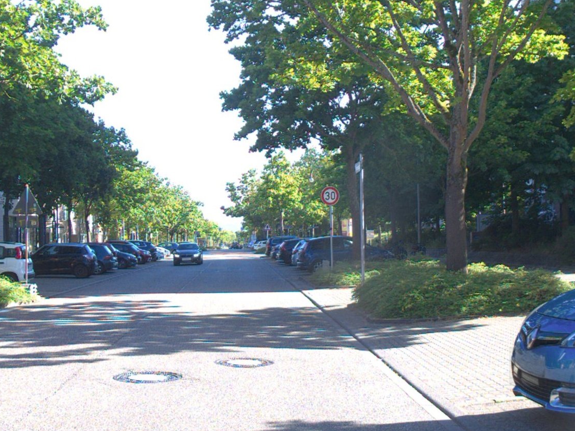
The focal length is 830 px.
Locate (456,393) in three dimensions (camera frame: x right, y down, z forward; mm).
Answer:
(1724, 1734, 8502)

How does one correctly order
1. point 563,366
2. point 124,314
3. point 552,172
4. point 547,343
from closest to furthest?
point 563,366
point 547,343
point 124,314
point 552,172

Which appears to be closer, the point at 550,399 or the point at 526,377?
the point at 550,399

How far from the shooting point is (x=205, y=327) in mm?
14971

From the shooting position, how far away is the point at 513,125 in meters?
37.8

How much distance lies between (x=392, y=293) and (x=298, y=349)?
4161 mm

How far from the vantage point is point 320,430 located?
6924 mm

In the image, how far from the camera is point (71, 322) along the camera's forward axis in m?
16.1

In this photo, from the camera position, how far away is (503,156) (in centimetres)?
3295

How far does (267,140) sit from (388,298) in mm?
19197

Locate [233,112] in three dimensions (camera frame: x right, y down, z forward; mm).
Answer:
(-2073, -3788, 32175)

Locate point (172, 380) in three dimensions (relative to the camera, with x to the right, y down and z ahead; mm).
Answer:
(-1297, 1780, 9314)

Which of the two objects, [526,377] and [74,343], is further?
[74,343]

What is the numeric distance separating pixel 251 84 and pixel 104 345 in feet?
63.3

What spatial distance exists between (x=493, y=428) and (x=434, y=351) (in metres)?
4.40

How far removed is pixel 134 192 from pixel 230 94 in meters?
38.6

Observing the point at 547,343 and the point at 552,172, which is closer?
the point at 547,343

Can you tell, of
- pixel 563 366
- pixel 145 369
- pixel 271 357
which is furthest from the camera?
pixel 271 357

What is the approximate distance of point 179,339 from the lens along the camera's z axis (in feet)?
43.5

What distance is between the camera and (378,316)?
51.1 ft

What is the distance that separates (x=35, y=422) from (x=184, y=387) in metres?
2.26

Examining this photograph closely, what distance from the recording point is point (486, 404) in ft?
25.8

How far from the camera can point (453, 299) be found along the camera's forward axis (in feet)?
49.6
